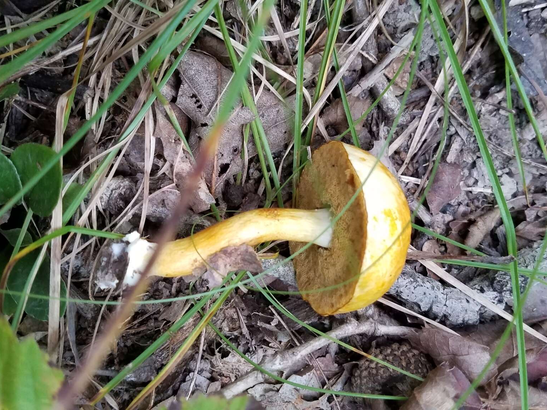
Question: wondering how long the mushroom @ (334, 249) is
Answer: about 3.7 inches

Question: length the mushroom stem @ (228, 237) please
Answer: about 2.5 inches

Question: How long is the brown pore surface @ (346, 232)?
Answer: about 2.1 inches

Question: What gripper opening do I need for the mushroom @ (334, 249)?
Answer: about 1.9 inches

